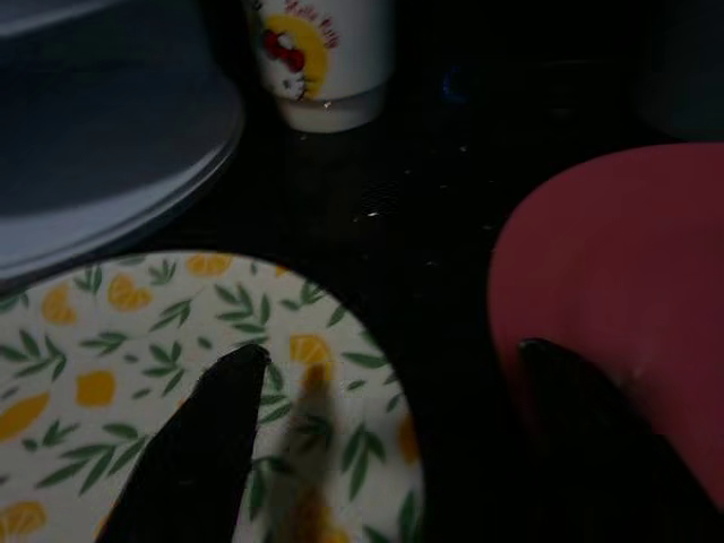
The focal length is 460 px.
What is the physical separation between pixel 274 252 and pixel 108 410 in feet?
0.29

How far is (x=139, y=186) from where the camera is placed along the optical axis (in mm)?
216

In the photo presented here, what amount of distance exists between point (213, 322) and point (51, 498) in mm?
71

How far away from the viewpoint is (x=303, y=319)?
0.553 feet

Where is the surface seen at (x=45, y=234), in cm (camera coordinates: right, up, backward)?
(-13.7, 1.5, -19.4)

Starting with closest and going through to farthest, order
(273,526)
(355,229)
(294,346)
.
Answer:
(273,526)
(294,346)
(355,229)

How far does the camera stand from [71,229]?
0.20 meters

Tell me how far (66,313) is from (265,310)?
0.08 metres

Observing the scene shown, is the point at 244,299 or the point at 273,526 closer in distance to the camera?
the point at 273,526

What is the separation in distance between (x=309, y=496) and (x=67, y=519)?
6.9cm

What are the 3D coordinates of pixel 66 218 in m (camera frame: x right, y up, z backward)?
(-0.132, 0.023, -0.200)

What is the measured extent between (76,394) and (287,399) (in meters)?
0.07

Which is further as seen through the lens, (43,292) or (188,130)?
(188,130)

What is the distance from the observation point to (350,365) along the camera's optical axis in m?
0.15

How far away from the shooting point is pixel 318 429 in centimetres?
13.9

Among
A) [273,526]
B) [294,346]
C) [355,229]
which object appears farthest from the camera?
[355,229]

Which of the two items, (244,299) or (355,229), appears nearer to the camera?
(244,299)

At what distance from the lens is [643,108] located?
0.28m

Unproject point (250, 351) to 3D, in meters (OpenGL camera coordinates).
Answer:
(-0.026, -0.018, -0.104)

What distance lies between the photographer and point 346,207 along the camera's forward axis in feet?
0.75

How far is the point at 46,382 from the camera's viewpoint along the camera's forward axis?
0.16m

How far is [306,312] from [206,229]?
0.08 m

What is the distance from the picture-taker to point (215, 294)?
0.594ft
